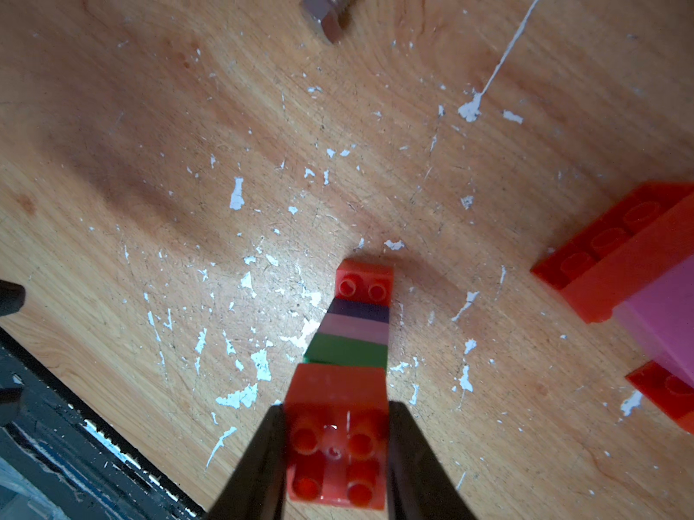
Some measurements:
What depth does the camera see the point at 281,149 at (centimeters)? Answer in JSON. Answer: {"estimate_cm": 17.1}
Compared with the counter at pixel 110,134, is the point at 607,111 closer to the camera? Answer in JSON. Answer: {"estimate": true}
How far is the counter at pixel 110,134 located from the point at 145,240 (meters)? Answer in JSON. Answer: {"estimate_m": 0.068}
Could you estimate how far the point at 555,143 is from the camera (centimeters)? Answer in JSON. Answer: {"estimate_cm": 14.9}
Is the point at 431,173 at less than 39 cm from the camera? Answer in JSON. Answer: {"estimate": true}
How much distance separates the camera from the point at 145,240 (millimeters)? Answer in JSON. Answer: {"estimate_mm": 199}
